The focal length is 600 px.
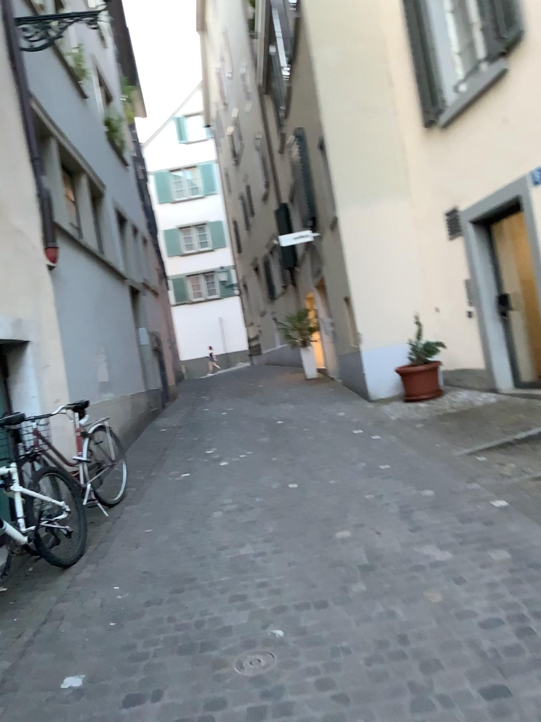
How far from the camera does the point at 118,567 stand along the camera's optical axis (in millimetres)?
3652

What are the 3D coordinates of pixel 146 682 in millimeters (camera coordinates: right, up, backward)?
(-491, -1316, -2400)

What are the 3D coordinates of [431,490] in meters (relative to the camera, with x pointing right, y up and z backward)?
(1.11, -0.94, -4.12)

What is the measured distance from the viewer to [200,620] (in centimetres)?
283

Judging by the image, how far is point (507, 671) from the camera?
2135 mm

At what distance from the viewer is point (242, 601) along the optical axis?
296 centimetres

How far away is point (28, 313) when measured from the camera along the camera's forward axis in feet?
15.4

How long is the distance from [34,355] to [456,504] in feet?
10.9

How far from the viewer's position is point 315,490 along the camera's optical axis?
457cm

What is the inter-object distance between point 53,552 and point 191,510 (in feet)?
3.69

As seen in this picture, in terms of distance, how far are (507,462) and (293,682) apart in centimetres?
282

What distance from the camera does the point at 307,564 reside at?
3.27 meters

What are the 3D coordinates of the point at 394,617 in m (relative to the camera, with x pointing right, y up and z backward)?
(0.54, -1.14, -2.59)

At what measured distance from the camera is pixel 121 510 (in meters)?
4.89

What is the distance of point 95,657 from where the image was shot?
104 inches

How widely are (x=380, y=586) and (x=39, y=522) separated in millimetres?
2060
